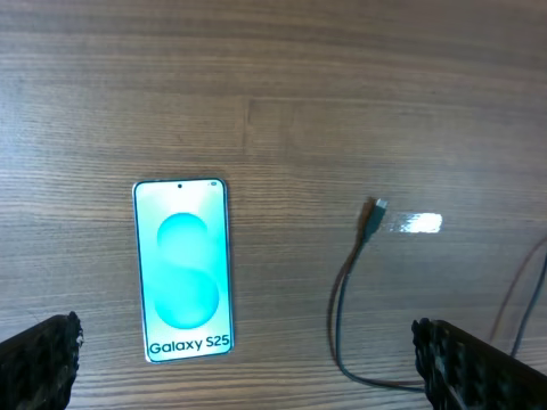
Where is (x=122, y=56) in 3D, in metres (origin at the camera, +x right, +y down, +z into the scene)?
(-0.111, -0.109, 0.265)

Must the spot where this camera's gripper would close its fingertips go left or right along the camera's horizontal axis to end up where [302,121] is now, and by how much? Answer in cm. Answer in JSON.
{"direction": "right", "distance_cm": 3.0}

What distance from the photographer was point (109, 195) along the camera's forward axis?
272 millimetres

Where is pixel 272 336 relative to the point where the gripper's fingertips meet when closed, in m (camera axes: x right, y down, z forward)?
(0.005, 0.080, 0.224)

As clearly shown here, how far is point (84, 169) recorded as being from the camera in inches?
10.47

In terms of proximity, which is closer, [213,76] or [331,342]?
[213,76]

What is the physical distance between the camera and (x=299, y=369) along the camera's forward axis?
330mm

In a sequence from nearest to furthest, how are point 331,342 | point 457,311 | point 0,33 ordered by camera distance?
point 0,33 < point 331,342 < point 457,311

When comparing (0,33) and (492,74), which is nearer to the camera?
(0,33)

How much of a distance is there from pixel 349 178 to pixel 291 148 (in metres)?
0.058

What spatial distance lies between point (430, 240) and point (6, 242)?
0.353m

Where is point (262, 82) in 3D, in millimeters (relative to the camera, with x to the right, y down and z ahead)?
(-9, -98, 295)

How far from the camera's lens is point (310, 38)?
301 mm

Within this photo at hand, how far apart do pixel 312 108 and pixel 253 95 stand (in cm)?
5.1

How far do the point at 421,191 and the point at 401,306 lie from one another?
0.109m

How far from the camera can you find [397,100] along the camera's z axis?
1.074 feet

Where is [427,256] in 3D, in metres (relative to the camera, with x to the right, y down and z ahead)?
(0.144, 0.049, 0.353)

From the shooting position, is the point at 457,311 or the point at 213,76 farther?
the point at 457,311

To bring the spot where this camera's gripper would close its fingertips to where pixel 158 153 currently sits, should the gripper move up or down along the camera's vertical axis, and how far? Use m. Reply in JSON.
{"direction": "up", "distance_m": 0.074}

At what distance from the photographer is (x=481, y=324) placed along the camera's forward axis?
37.8 centimetres

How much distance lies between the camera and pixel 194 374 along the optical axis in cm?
30.5

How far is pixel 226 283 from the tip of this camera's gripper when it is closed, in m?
0.204

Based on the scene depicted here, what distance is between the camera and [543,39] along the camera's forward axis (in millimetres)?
361

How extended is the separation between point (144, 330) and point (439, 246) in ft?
0.898

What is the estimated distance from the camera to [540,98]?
1.206 ft

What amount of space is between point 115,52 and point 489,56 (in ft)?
1.067

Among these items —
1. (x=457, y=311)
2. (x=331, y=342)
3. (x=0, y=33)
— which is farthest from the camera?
(x=457, y=311)
